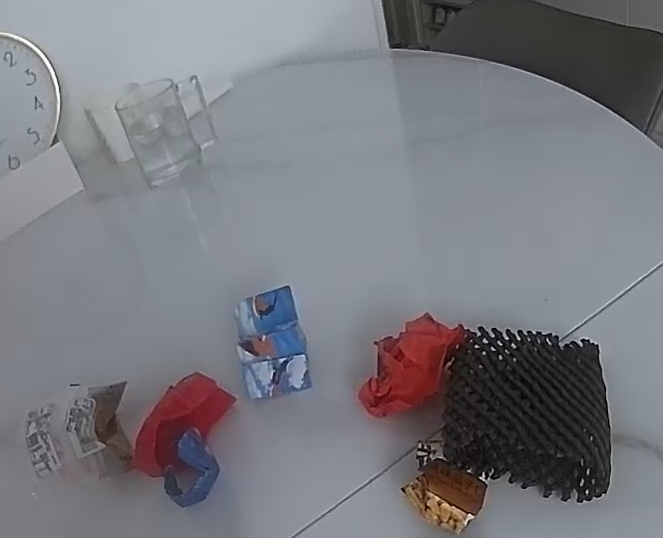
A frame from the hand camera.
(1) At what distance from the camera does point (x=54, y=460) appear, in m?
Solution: 0.426 m
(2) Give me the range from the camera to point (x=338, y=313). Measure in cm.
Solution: 52.6 cm
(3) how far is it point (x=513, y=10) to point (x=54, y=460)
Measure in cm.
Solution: 90.9 cm
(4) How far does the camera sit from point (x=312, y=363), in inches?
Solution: 19.2 in
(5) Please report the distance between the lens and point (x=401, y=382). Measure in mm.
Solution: 415 mm
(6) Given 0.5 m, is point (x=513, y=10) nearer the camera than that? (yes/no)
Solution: No
